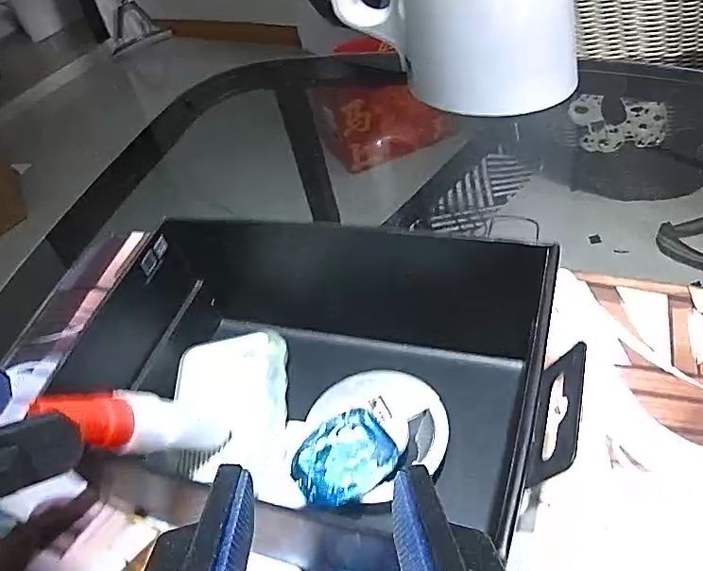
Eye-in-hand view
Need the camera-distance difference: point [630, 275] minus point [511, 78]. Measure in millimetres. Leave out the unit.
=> -120
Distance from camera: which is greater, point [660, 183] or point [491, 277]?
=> point [660, 183]
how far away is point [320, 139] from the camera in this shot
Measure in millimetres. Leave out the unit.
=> 444
